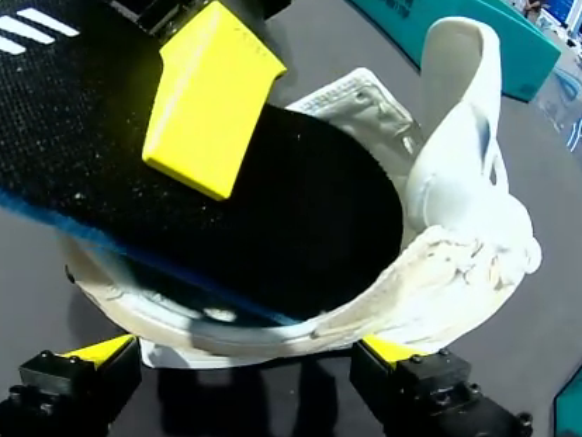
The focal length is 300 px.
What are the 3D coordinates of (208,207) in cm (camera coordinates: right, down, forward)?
(-1.7, -0.2, 6.1)

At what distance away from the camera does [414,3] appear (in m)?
0.313

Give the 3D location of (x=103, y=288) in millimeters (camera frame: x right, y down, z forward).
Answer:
(-58, 22, 78)

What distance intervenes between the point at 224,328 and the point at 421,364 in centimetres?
6.7

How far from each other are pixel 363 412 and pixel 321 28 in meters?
0.452

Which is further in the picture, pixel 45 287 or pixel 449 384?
pixel 45 287

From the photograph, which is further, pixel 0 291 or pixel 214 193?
pixel 0 291

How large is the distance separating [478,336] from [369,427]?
0.109 m

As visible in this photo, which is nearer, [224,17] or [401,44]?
[224,17]

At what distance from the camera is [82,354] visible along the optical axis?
75 mm

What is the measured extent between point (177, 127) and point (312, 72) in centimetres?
29.5

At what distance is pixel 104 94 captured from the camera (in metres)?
0.045

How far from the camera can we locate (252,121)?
64 mm

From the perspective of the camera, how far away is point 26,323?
0.136 meters

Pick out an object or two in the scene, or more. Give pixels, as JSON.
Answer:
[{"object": "shoe", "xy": [450, 193]}]

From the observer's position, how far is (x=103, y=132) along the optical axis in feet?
0.146

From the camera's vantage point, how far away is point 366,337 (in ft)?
0.372

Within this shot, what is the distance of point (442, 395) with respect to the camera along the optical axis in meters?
0.069
